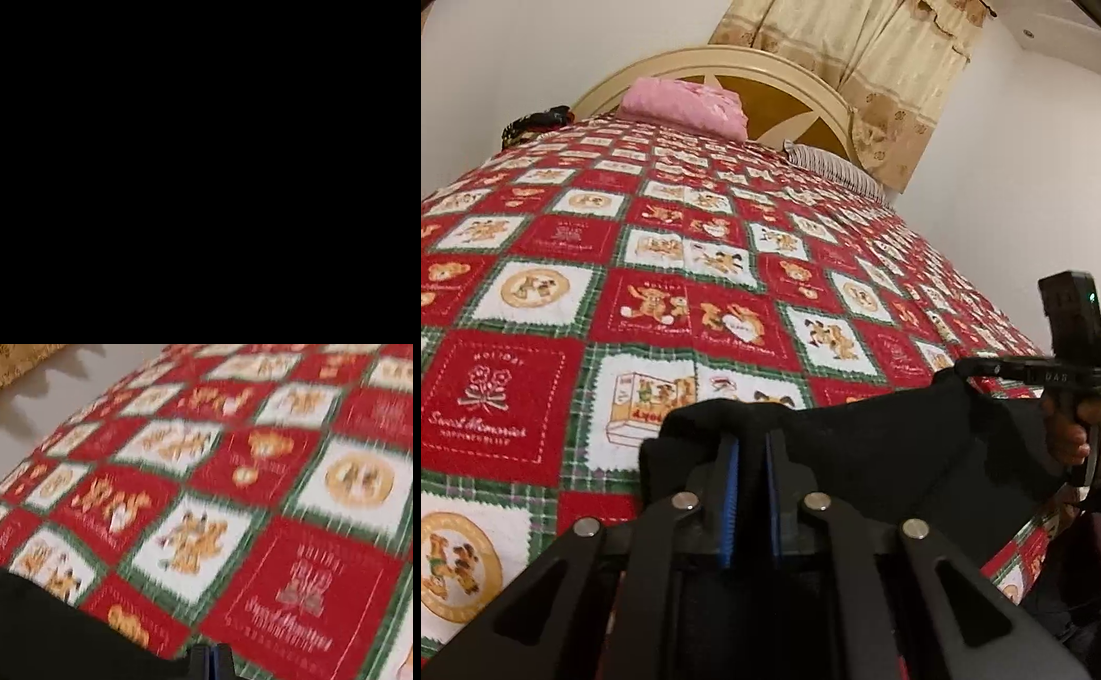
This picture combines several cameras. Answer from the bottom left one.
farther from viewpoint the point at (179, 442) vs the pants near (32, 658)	point at (179, 442)
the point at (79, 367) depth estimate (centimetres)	131.3
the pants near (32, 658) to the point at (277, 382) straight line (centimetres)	37.2
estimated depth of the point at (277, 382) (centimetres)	36.5
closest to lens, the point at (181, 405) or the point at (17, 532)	point at (17, 532)
